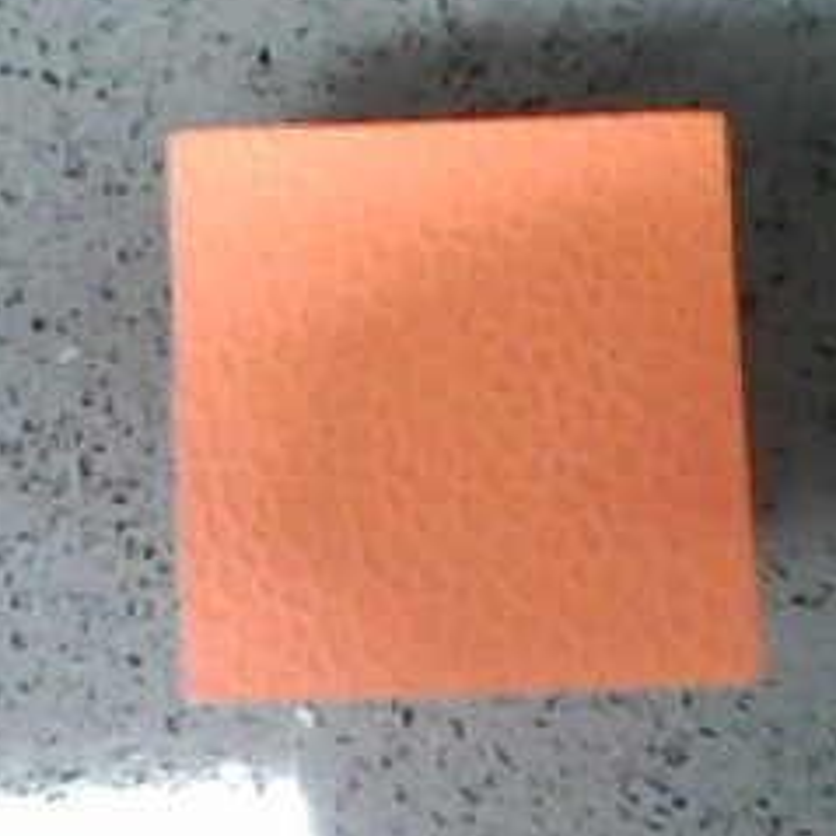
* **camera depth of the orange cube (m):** 0.18
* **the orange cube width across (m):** 0.06
